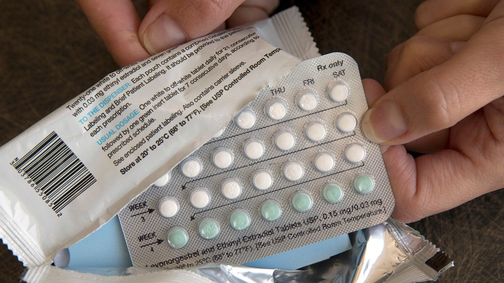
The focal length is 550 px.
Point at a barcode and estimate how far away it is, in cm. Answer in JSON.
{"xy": [56, 171], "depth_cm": 17.5}
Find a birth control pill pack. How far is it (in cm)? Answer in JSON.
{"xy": [269, 176], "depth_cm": 18.8}
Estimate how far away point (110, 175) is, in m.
0.17
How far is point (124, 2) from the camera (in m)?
0.21
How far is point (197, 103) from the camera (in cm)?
17.8
